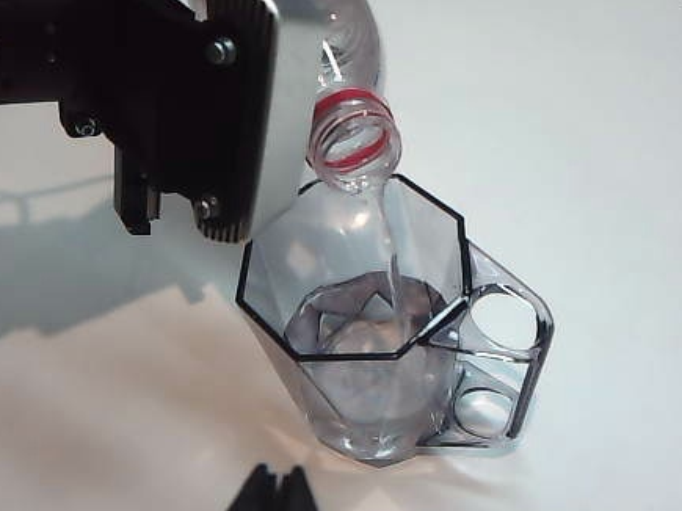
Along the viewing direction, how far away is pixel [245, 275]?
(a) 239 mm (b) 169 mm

(a) 239 mm

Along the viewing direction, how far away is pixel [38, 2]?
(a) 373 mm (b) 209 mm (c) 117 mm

(b) 209 mm

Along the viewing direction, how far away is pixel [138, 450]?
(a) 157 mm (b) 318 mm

(b) 318 mm

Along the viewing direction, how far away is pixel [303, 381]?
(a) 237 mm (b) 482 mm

(a) 237 mm

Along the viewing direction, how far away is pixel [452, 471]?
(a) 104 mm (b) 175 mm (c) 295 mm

(c) 295 mm

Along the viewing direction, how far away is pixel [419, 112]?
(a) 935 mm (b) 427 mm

(b) 427 mm

